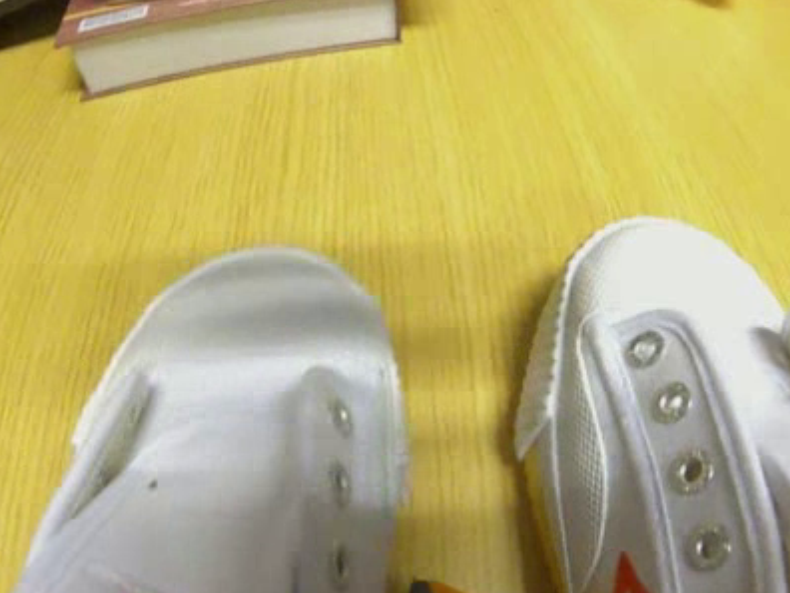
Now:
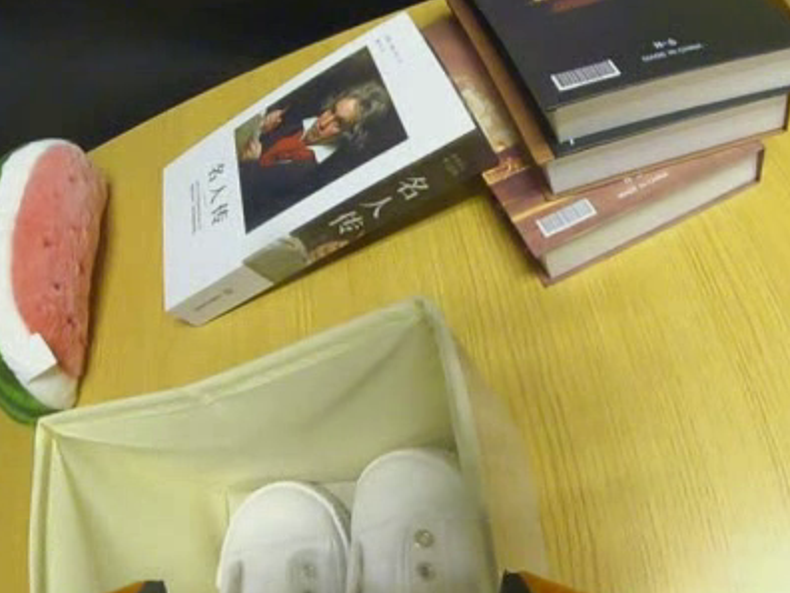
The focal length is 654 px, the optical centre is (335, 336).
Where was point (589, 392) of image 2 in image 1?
[47, 210]
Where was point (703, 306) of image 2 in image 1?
[233, 139]
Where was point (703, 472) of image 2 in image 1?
[119, 324]
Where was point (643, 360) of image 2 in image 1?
[125, 184]
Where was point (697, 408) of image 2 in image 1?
[153, 245]
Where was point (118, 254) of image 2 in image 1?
out of view
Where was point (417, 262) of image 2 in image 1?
out of view
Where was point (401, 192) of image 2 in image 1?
out of view
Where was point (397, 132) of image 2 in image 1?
out of view
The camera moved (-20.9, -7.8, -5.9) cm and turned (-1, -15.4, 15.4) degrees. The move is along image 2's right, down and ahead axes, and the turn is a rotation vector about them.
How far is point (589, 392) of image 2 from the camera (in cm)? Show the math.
Same point in image 1: (47, 210)
Lens distortion: too large to triangulate
Depth ≈ 34.9 cm
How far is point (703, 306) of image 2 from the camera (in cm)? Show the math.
Same point in image 1: (233, 139)
Lens distortion: too large to triangulate
Depth ≈ 33.6 cm
